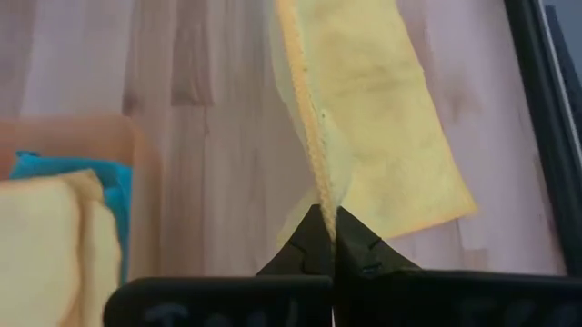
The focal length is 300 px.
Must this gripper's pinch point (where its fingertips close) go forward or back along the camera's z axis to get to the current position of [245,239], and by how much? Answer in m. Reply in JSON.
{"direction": "forward", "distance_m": 0.144}

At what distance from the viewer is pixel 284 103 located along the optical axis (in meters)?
0.28

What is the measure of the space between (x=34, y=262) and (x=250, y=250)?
15.1cm

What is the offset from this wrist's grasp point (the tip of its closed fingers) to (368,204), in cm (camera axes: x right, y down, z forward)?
(5.7, 1.7, 15.2)

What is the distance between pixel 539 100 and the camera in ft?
0.96

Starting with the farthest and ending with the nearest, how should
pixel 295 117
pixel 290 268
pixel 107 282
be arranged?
pixel 295 117
pixel 107 282
pixel 290 268

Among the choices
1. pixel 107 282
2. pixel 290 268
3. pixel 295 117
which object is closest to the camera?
pixel 290 268

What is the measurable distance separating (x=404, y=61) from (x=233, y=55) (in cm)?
17.1

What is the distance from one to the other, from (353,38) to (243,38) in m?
0.11

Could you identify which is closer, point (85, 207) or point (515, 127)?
point (85, 207)

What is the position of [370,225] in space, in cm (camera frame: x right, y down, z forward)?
(6.8, 5.3, 25.7)

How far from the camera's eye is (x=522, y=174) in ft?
0.93

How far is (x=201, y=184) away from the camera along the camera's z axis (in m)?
0.26

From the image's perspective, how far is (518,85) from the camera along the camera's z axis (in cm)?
30.6

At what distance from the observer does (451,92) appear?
0.980 ft

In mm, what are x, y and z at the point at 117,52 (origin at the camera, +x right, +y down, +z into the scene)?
(-168, -109, 281)

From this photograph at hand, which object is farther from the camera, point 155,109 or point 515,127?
point 515,127

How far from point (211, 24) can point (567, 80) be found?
363 millimetres

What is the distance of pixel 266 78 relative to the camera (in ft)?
0.94

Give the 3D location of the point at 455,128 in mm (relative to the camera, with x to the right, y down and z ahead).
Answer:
(161, -36, 290)

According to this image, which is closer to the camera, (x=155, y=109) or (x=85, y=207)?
(x=85, y=207)

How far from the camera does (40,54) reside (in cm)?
27.5

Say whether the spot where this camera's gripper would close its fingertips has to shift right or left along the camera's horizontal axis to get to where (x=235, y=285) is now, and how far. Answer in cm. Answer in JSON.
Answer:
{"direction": "left", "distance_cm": 1.7}

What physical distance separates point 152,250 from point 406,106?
0.859 ft

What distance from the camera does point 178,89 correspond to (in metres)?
0.28

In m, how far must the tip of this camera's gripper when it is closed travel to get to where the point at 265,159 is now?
0.17

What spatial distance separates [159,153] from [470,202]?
0.29 metres
